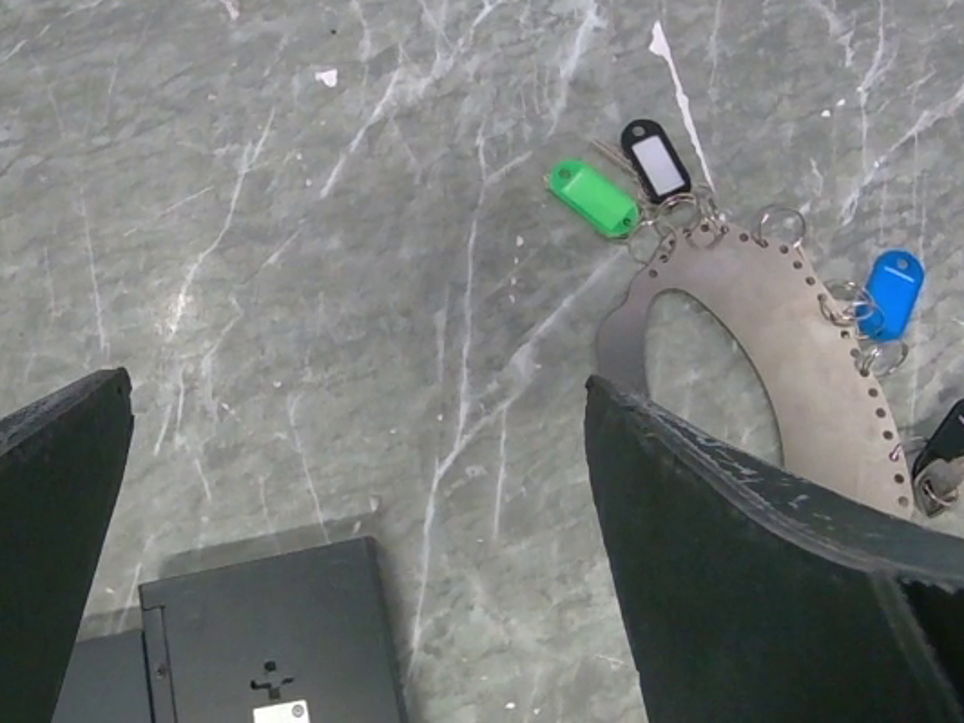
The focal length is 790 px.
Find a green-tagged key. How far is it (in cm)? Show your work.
Position in the image: (578, 183)
Edges: (555, 165), (633, 230)
Apparent span = √((633 - 555)² + (230 - 165)²) = 102 px
Actual span ≈ 5.0 cm
Depth = focal length × actual span / apparent span = 790 × 5.0 / 102 = 38.7 cm
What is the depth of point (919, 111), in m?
0.397
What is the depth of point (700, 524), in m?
0.094
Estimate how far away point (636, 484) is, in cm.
11.7
